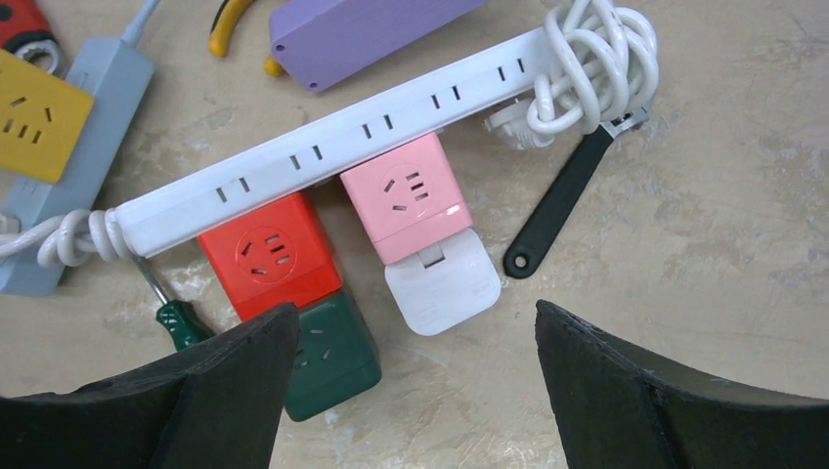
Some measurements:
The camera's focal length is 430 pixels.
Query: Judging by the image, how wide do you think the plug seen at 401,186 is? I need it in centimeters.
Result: 5.7 cm
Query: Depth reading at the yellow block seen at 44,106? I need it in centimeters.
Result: 23.5 cm
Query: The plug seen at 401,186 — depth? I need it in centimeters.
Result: 23.8 cm
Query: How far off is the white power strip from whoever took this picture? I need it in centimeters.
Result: 21.8 cm
